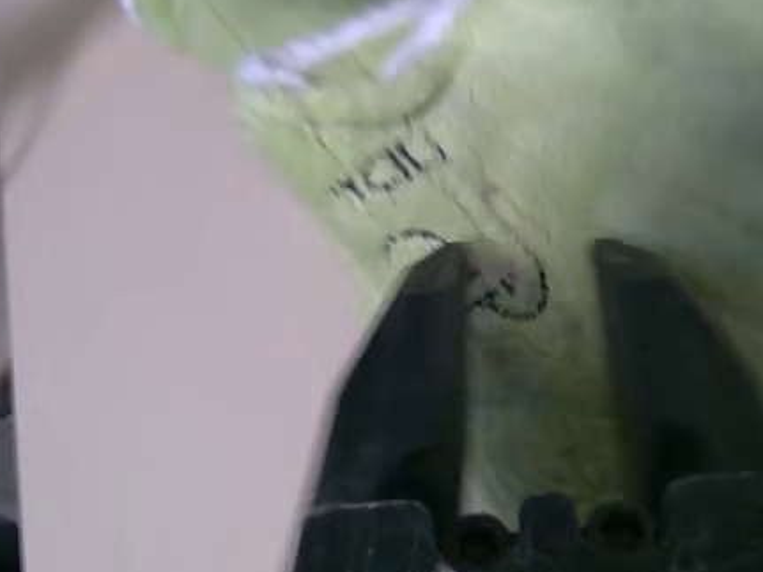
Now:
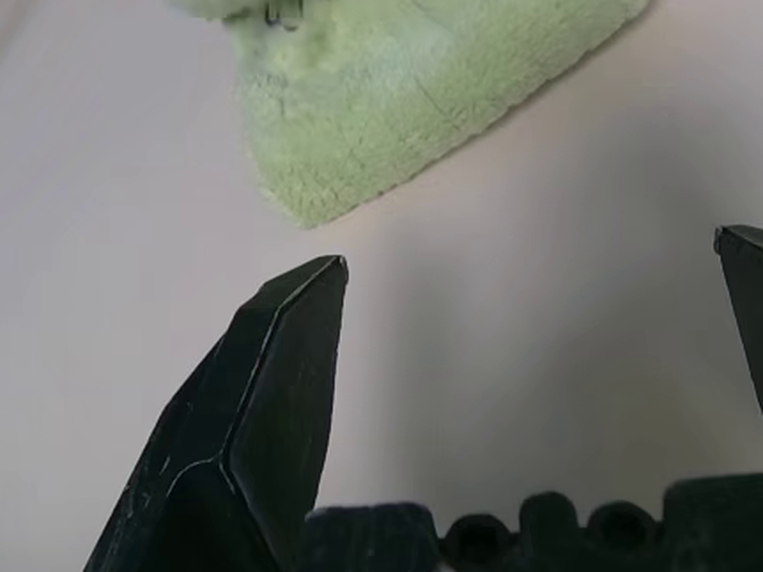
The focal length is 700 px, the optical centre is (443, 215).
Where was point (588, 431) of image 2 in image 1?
out of view
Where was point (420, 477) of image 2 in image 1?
out of view
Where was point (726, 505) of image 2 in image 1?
on the gripper
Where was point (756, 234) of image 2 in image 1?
on the gripper
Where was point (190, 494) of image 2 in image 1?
on the gripper
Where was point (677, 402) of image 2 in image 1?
out of view
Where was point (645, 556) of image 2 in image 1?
on the gripper
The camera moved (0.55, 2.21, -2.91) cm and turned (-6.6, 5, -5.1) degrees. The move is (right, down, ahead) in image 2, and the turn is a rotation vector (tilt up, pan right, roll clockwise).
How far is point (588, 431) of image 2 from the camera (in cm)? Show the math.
Match in image 1: out of view, so can't triangulate
Depth by eye ≈ 14.5 cm
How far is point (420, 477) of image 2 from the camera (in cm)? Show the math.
Match in image 1: out of view, so can't triangulate
Depth by eye ≈ 15.1 cm
